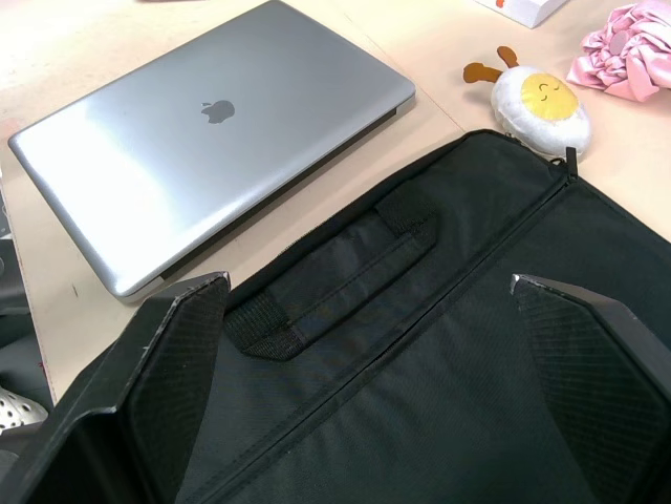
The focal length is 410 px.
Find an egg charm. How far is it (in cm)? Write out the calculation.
Pixel: (535, 105)
Edges: (471, 65), (589, 142)
Size in pixels = sqrt((589 - 471)**2 + (142 - 65)**2) = 141 px
True size ~ 12.7 cm
Depth = focal length * true size / size in pixels = 410 * 12.7 / 141 = 36.9 cm
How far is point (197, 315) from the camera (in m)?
0.08
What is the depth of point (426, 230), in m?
0.29
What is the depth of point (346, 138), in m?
0.35
